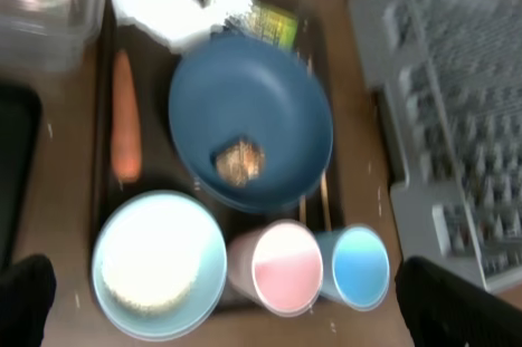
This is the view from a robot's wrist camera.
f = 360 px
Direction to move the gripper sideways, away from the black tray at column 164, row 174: right.
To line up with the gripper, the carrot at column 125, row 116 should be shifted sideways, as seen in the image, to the right.
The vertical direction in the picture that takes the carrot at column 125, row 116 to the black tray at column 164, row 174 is down.
